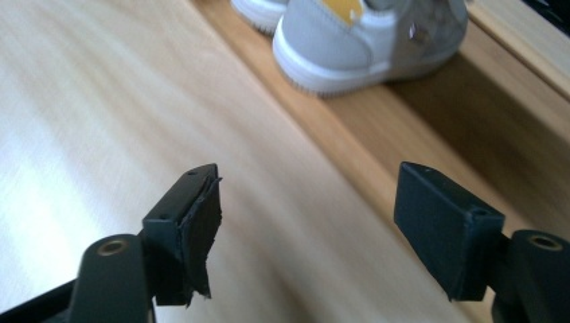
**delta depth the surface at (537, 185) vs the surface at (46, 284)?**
7 centimetres

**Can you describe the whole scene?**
Two dark gripper fingers reach in from the bottom corners over a smooth, light wooden surface that shines on the left. At the top, grey shoes with white soles rest on a browner strip of wood, and only part of them is in view. The picture is slightly blurry, and a shadow falls on the wood at the right.

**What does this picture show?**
A black two-fingered gripper is held open over a light wooden surface, with grey and white shoes near the top edge.

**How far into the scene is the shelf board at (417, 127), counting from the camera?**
20 centimetres

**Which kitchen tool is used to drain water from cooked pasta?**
A colander

